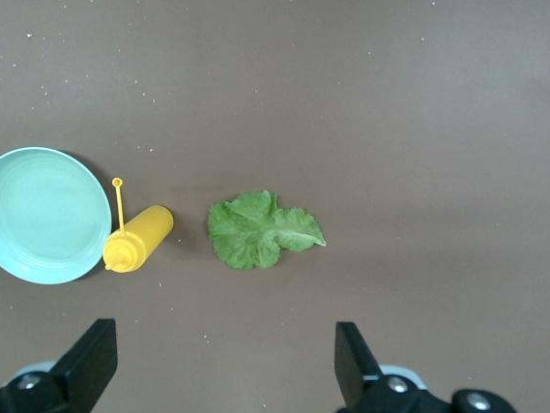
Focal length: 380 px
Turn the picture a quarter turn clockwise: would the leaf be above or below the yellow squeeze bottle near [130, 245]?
below
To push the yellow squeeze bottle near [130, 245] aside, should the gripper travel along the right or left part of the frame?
left
